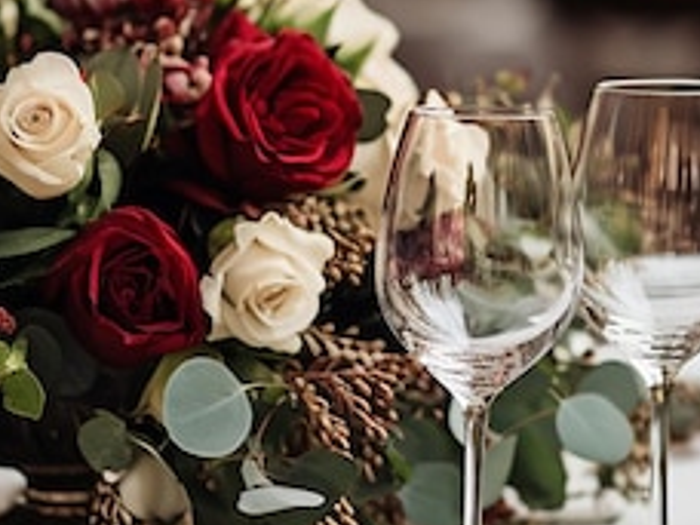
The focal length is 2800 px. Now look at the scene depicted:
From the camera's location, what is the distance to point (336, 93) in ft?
4.68

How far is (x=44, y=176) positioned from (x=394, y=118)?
25 centimetres

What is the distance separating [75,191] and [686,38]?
479 centimetres

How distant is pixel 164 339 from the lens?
136 cm

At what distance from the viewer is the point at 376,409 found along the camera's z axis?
56.5 inches

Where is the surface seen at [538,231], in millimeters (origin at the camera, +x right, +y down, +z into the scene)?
(85, -14, 1253)

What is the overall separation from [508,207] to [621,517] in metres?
0.40

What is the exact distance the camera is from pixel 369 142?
4.91ft

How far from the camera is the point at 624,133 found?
4.39 ft

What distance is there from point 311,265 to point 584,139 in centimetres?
15

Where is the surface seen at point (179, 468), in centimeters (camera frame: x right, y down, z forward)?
(-8, 10, 138)

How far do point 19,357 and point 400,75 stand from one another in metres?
0.34

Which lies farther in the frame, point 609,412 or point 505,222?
point 609,412

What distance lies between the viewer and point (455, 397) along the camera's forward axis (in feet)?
4.33

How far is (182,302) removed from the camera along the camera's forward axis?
1368 millimetres

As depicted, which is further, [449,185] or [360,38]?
[360,38]

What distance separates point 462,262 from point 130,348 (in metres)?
0.19

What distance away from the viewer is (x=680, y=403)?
171 cm

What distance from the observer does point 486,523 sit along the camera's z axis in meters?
1.52

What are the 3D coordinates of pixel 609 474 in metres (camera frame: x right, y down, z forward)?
(0.15, 0.12, 1.60)
